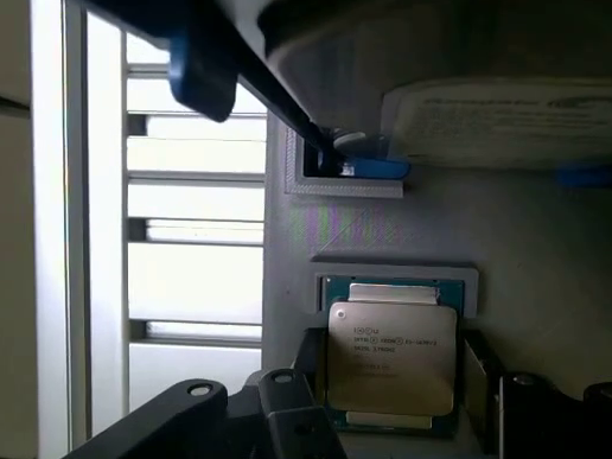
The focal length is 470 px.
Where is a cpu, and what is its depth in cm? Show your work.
Location: (391, 359)
Edges: (389, 431), (394, 285)
Span in the image = √((394 − 389)² + (431 − 285)²) = 146 px
Physical span ≈ 4.5 cm
Depth = focal length × physical span ÷ span in the image = 470 × 4.5 ÷ 146 = 14.5 cm
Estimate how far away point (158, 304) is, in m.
0.176
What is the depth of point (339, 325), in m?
0.143
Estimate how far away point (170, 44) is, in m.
0.037
